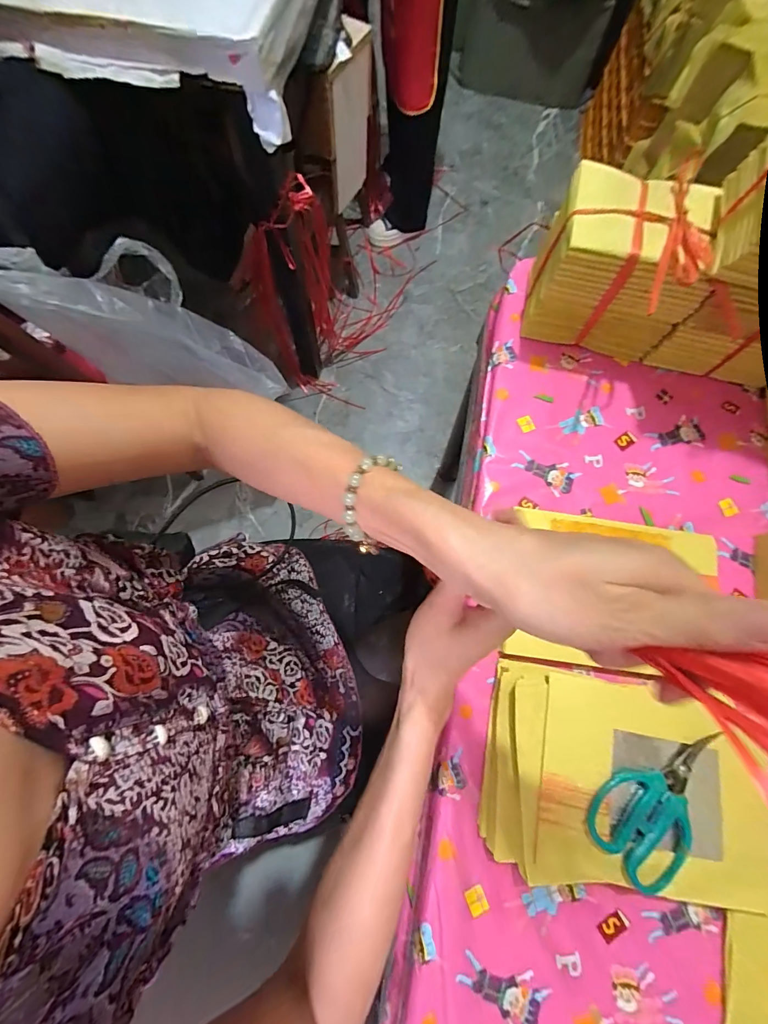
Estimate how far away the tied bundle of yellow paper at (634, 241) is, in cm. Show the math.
Opposite edges: (659, 181), (620, 360)
Physical span: about 22.0 cm
Span in the image = sqrt((659 - 620)^2 + (360 - 181)^2) = 183 px
Focal length: about 390 px
Distance from the camera = focal length * physical span / span in the image = 390 * 22.0 / 183 = 46.9 cm
